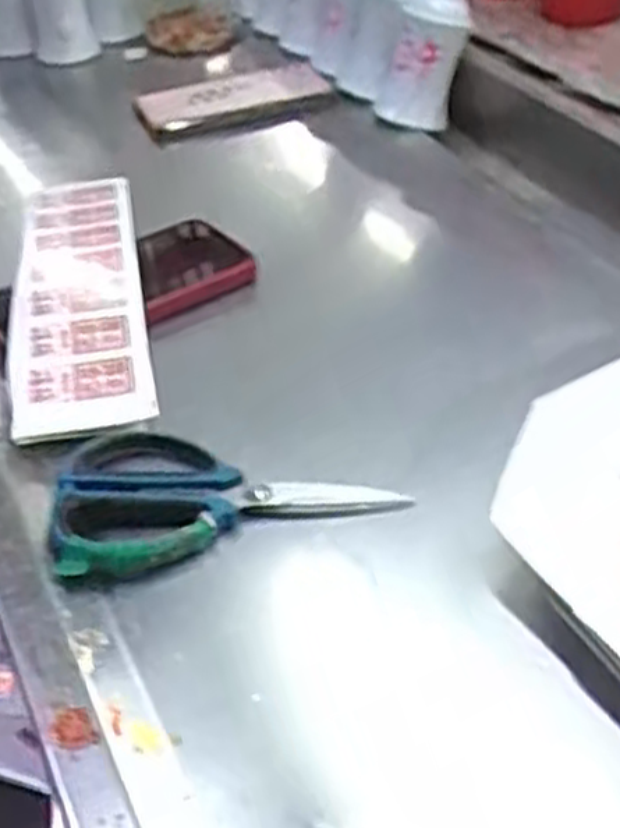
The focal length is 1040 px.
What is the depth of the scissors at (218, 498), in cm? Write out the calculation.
Edges: (57, 576), (391, 491)
True size parallel to the image plane ≈ 16.6 cm
Size in pixels = √((391 − 57)² + (576 − 491)²) = 345 px
Distance from the camera = focal length × true size ÷ size in pixels = 1040 × 16.6 ÷ 345 = 50.0 cm
